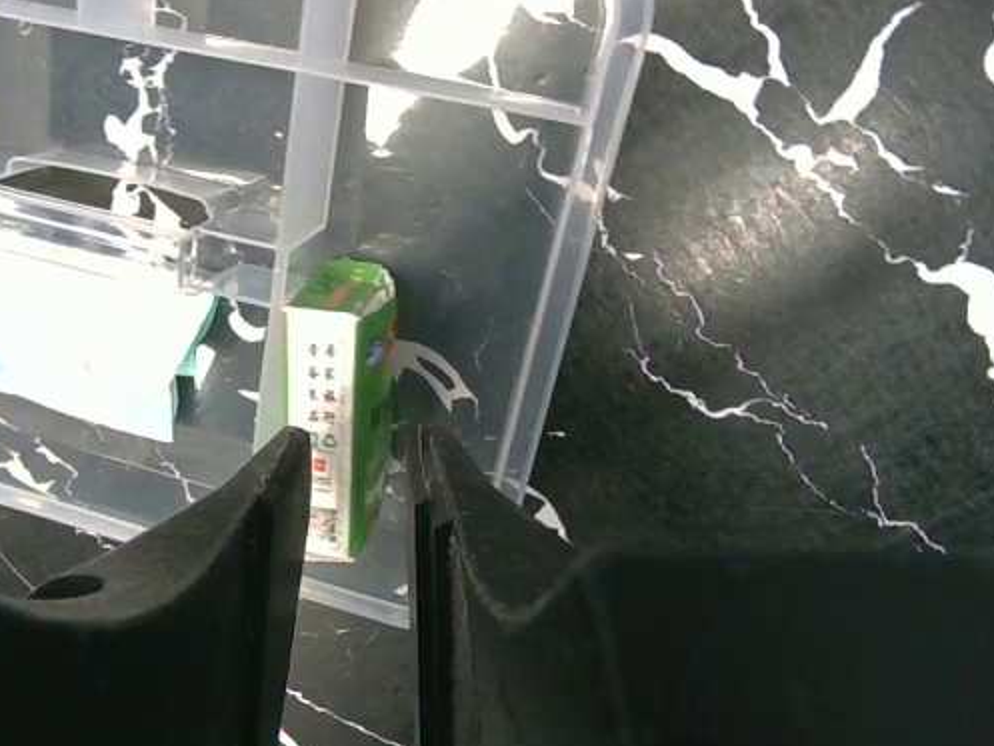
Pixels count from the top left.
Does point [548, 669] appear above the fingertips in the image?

No

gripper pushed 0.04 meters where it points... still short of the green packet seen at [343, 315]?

No

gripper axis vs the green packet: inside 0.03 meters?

Yes

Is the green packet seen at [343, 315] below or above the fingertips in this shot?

Above

